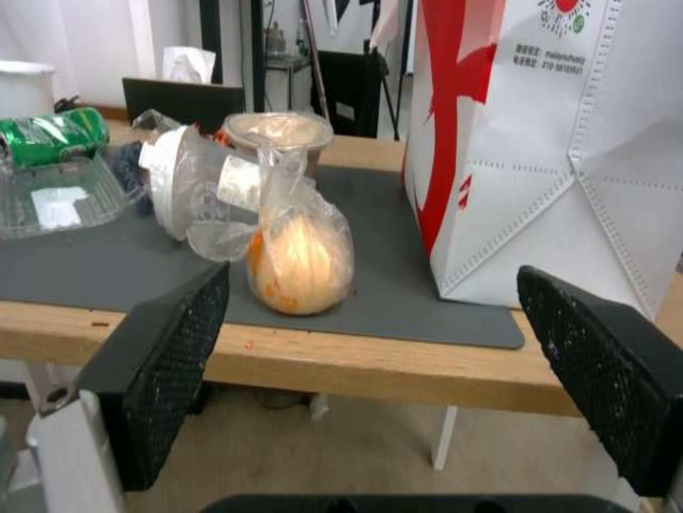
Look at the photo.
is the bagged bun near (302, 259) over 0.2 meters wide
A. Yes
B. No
B. No
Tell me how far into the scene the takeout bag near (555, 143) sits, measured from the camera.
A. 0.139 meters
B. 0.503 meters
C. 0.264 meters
C. 0.264 meters
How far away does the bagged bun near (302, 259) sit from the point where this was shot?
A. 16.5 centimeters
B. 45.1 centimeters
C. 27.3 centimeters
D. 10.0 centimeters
C. 27.3 centimeters
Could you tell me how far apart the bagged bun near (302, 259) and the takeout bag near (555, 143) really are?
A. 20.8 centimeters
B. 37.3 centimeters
A. 20.8 centimeters
